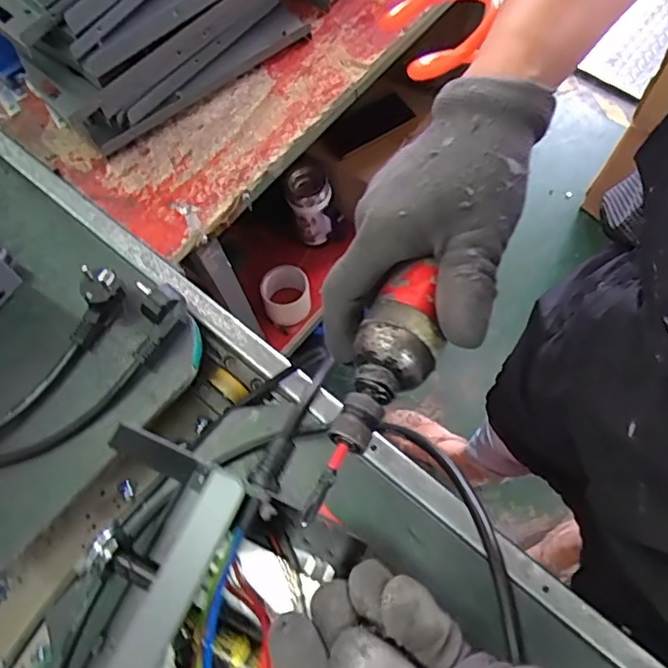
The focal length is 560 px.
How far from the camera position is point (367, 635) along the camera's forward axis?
20.7 centimetres

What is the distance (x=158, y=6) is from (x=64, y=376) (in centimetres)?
34.8

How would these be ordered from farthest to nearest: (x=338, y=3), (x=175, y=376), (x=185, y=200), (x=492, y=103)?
1. (x=338, y=3)
2. (x=185, y=200)
3. (x=175, y=376)
4. (x=492, y=103)

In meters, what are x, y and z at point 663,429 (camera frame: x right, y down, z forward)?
(0.165, 0.048, 0.282)

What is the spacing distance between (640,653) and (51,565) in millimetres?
504

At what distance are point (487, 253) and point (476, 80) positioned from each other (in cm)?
8.2

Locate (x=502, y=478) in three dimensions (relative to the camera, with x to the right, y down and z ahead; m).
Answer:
(0.306, 0.261, 1.019)

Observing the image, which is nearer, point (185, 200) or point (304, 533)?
point (304, 533)

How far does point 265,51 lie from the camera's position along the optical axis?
2.029 ft

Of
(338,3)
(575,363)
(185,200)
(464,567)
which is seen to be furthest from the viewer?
(338,3)

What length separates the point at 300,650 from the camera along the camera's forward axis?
8.13 inches

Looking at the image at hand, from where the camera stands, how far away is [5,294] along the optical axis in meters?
0.529

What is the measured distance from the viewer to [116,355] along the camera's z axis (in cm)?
51.6

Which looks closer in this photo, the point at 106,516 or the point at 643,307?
the point at 643,307

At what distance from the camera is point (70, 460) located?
473 mm

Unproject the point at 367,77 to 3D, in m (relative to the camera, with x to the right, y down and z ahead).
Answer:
(0.040, -0.301, 0.661)

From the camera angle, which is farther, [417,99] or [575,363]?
[417,99]

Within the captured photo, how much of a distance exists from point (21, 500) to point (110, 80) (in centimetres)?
38.6

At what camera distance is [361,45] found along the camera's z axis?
0.653 meters

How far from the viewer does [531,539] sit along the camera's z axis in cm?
115.7

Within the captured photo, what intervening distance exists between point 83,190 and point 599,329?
52.0 cm

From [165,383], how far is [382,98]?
0.706 m

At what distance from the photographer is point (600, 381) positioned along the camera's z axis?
33.7 cm
